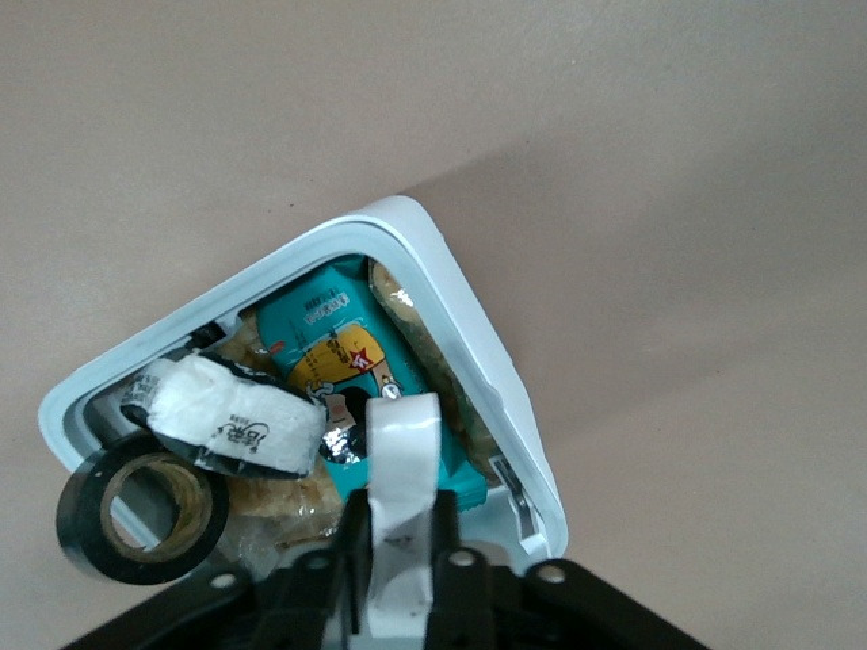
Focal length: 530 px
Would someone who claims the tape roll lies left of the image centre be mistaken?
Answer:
No.
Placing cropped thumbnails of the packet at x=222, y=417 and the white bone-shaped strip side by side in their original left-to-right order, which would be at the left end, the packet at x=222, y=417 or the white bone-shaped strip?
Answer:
The packet.
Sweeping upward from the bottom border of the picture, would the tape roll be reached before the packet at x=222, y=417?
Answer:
Yes.
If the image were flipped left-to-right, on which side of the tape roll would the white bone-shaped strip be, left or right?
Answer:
Left.
